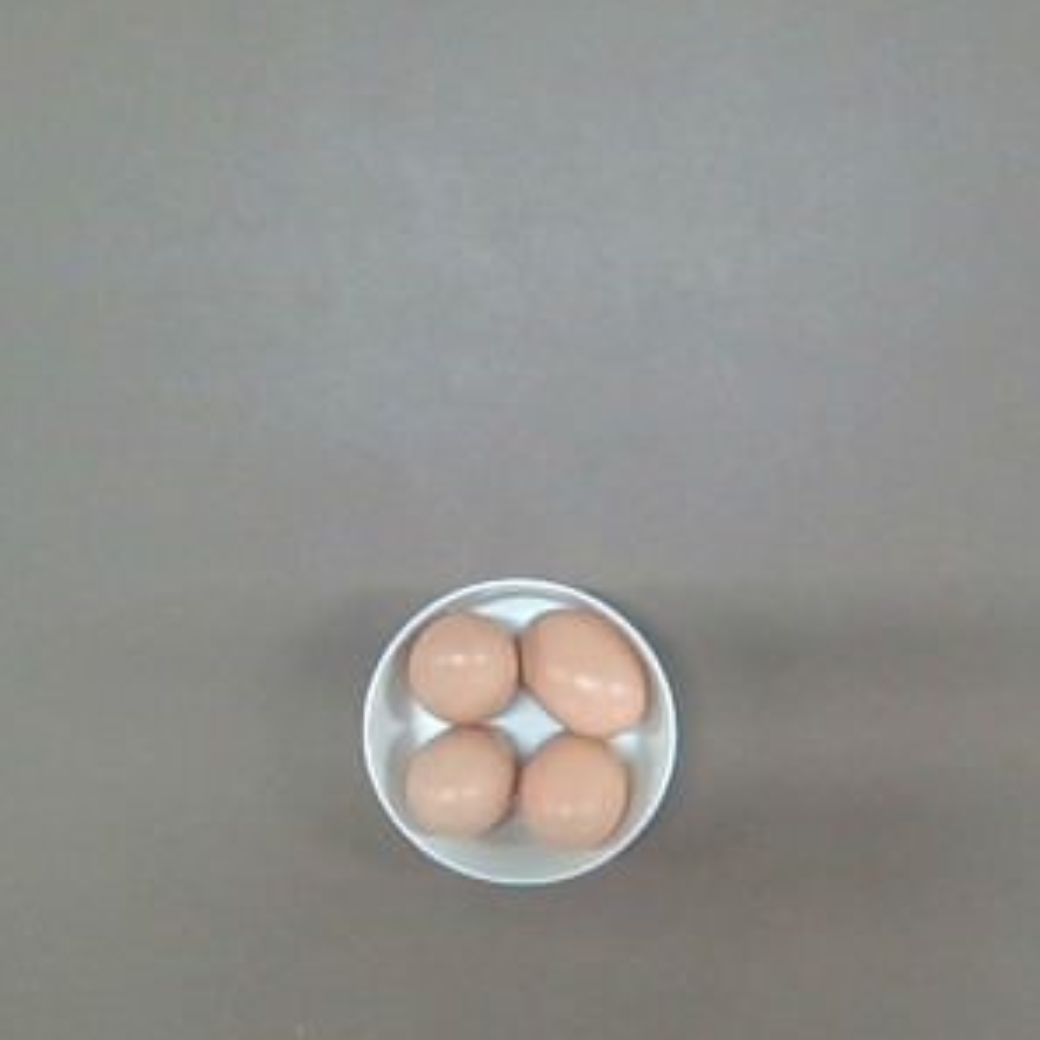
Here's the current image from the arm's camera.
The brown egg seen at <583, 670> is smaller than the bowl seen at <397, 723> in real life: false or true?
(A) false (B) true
(B)
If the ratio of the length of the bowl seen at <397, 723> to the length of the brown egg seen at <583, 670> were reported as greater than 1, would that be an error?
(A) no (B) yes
(A)
